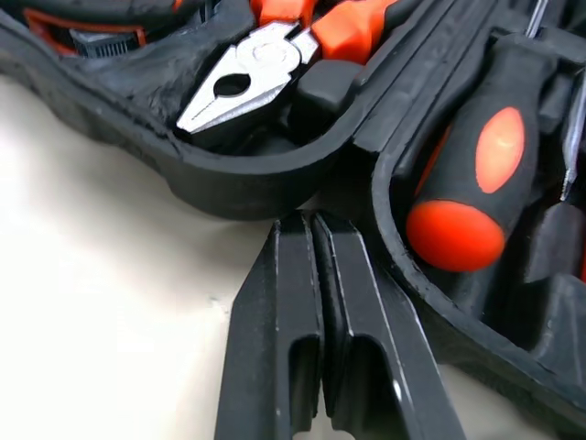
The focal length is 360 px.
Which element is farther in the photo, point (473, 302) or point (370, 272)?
point (473, 302)

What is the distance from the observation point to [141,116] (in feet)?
0.242

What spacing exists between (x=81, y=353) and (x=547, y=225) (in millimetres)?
121

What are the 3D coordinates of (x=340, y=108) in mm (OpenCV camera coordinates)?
(12, -28, 90)

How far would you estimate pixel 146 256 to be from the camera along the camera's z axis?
0.304 ft

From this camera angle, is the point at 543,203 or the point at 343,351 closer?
the point at 343,351

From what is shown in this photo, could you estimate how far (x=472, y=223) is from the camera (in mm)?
76

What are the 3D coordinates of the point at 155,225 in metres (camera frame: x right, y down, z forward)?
(-0.037, 0.002, 0.097)

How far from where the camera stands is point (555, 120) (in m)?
0.112

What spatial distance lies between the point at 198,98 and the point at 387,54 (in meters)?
0.052

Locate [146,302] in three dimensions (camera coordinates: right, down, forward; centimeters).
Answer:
(-3.5, 2.0, 8.7)

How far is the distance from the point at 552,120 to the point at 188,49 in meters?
0.111

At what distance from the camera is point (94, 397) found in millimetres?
76

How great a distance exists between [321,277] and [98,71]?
70 millimetres

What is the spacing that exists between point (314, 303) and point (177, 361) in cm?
4.2

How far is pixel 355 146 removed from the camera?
0.083 meters

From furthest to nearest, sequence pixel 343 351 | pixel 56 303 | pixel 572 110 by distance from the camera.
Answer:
pixel 572 110 > pixel 56 303 > pixel 343 351

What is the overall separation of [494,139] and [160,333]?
91 millimetres

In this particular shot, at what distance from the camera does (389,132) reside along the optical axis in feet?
0.274

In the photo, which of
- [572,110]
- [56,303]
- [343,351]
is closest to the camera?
[343,351]

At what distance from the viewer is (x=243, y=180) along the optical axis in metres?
0.074

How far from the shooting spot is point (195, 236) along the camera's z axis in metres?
0.097

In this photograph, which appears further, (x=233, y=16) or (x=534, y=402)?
(x=233, y=16)
